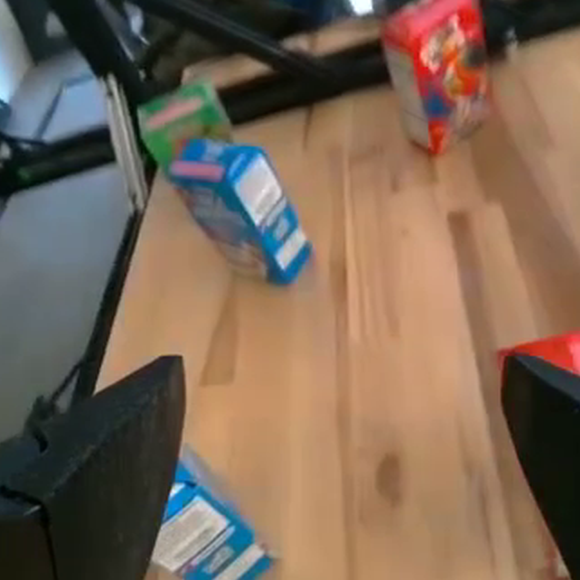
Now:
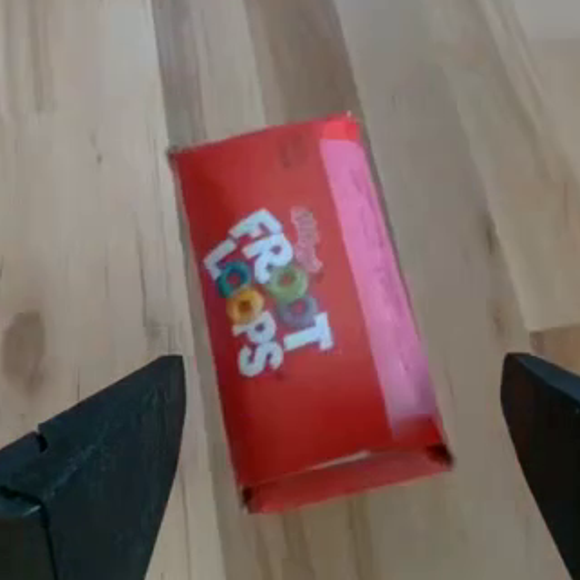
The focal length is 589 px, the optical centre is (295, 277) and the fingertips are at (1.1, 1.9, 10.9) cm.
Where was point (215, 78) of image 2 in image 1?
[501, 309]
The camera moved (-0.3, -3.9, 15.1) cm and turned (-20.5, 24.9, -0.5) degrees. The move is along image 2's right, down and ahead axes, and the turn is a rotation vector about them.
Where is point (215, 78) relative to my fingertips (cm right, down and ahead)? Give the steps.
In image 1: (501, 309)
Lens distortion: small, but the point shifts too little to triangulate reliably
Depth: about 27.1 cm
Right of the camera = (x - centre x) * depth / focal length = (215 - 295) * 27.1 / 589 = -3.7 cm
Down from the camera = (y - centre y) * depth / focal length = (78 - 277) * 27.1 / 589 = -9.2 cm
From the fingertips = (right, down, depth) - fingertips = (-3.7, -9.2, 27.1) - (1.1, 1.9, 10.9) = (-4.8, -11.1, 16.2) cm
Would closing now pinch that exact spot? no
